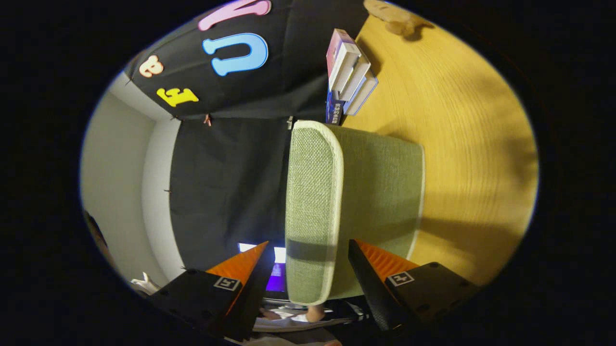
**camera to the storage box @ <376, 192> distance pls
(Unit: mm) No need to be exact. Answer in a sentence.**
Relative to the camera, the storage box @ <376, 192> sits at a depth of 158 millimetres.

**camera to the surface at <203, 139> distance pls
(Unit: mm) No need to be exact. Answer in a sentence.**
Relative to the camera, the surface at <203, 139> sits at a depth of 1035 millimetres.

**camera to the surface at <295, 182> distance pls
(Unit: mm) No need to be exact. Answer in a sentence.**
Relative to the camera, the surface at <295, 182> sits at a depth of 129 millimetres.

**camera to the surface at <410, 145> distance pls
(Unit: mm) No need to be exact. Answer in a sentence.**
Relative to the camera, the surface at <410, 145> sits at a depth of 174 millimetres.

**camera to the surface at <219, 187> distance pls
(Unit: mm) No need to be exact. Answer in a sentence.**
Relative to the camera, the surface at <219, 187> sits at a depth of 1070 millimetres.

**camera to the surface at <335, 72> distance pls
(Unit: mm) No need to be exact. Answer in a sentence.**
Relative to the camera, the surface at <335, 72> sits at a depth of 285 millimetres.

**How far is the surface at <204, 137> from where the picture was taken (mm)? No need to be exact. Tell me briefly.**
The surface at <204, 137> is at a depth of 1033 millimetres.

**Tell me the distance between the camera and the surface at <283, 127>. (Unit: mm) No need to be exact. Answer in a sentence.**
From the viewpoint of this photo, the surface at <283, 127> is 1025 millimetres away.

